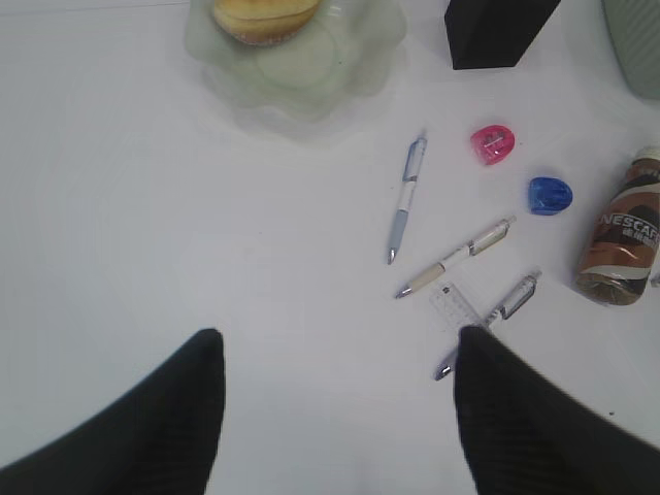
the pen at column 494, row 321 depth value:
47.8 cm
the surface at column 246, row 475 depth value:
43.6 cm
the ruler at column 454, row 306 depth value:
48.6 cm
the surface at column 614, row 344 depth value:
48.9 cm
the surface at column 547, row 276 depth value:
50.2 cm
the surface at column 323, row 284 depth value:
48.5 cm
